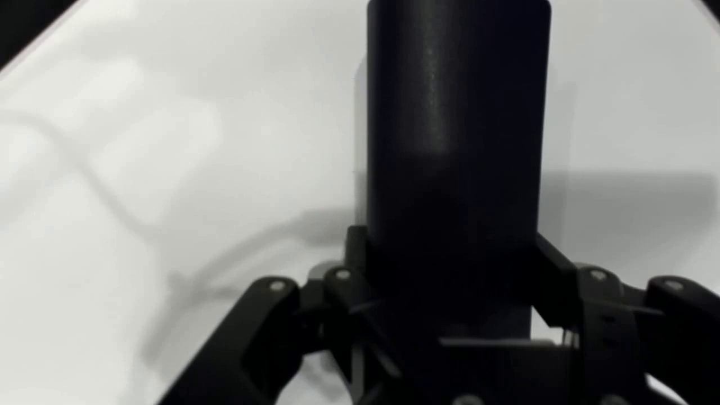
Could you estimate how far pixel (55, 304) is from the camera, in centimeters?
17.9 cm
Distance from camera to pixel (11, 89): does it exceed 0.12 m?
Yep
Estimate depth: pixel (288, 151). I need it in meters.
0.173 m
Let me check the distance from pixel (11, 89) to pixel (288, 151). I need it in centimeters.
11.7 cm
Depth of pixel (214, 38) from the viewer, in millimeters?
171 mm
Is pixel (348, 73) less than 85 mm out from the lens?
Nope
